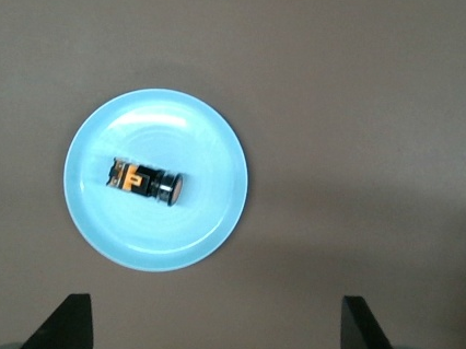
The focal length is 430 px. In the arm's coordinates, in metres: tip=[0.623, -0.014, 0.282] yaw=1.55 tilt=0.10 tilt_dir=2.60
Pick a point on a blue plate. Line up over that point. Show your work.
Blue plate: at (207, 220)
Spot straight below the gripper: (221, 217)
Offset right in the image ≈ -0.015 m
Offset up in the image ≈ -0.003 m
Image right, in the arm's axes = (cos(yaw), sin(yaw)) = (cos(1.55), sin(1.55)) = (0.021, 1.000)
Image up, in the arm's axes = (-sin(yaw), cos(yaw)) = (-1.000, 0.021)
Move = offset right × image right + offset up × image up = -0.015 × (0.021, 1.000) + (-0.003) × (-1.000, 0.021) = (0.003, -0.015) m
New position = tip + move = (0.623, -0.014) + (0.003, -0.015) = (0.626, -0.029) m
Length of the move = √(0.003² + (-0.015)²) = 0.015 m
Already lined up (within 0.02 m)? 0.015 < 0.02, so yes
